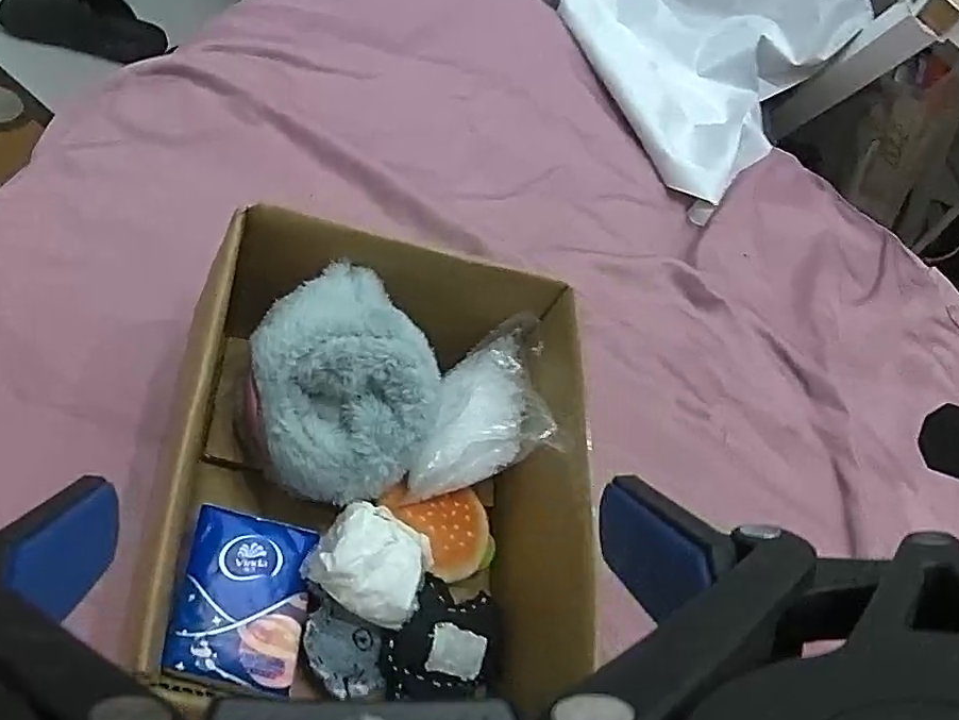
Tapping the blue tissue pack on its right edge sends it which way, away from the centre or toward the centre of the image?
away from the centre
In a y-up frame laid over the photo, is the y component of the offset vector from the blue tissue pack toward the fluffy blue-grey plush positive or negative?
positive
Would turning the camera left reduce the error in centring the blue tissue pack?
yes
